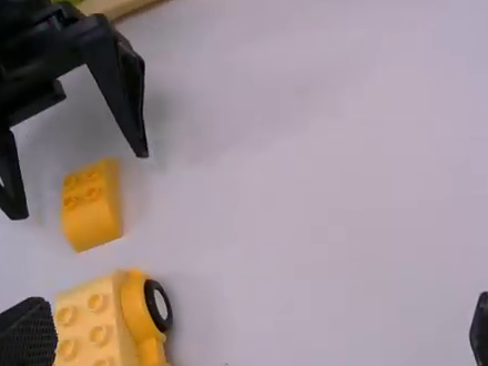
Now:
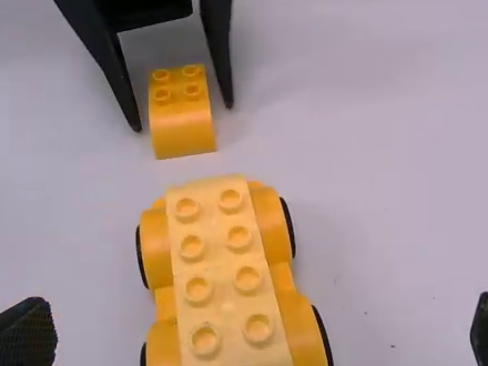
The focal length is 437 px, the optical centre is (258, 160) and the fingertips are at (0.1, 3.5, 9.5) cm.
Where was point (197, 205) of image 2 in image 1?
[72, 312]
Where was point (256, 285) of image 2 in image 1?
out of view
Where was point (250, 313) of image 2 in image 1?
out of view
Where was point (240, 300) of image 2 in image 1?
out of view
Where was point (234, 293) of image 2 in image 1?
out of view
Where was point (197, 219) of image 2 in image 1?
[73, 322]
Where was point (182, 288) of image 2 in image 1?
out of view
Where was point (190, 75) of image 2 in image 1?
[91, 178]
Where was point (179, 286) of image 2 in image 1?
out of view
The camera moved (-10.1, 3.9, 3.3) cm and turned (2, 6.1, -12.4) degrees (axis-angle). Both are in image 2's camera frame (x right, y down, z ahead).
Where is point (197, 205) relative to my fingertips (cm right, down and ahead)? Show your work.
In image 1: (72, 312)
Lens distortion: small
Without the rotation = (72, 312) rotated by (-2, -6.1, 12.4) degrees = (-21, 287)
Parallax in x = -21 - 197 = -218 px
Pixels from centre = -21 - 258 = -279 px
Depth = (focal length * move right - pixels from centre * move ahead) / parallax = (437 * (-10.1) - (-279) * 3.3) / (-218) = (-4413.7 - (-920.7)) / (-218) = -3493 / (-218) = 16.0 cm
Right of the camera = (x - centre x) * depth / focal length = (197 - 258) * 16.0 / 437 = -2.2 cm
Down from the camera = (y - centre y) * depth / focal length = (205 - 160) * 16.0 / 437 = 1.6 cm
From the fingertips = (right, down, depth) - fingertips = (-2.2, 1.6, 16.0) - (0.1, 3.5, 9.5) = (-2.3, -1.9, 6.5) cm
Between the fingers? no
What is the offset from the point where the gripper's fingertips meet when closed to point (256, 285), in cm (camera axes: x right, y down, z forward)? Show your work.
In image 1: out of view, so can't triangulate
Depth ~ 13.6 cm
Right of the camera = (x - centre x) * depth / focal length = (256 - 258) * 13.6 / 437 = -0.1 cm
Down from the camera = (y - centre y) * depth / focal length = (285 - 160) * 13.6 / 437 = 3.9 cm
From the fingertips = (right, down, depth) - fingertips = (-0.1, 3.9, 13.6) - (0.1, 3.5, 9.5) = (-0.2, 0.4, 4.1) cm
Between the fingers? no
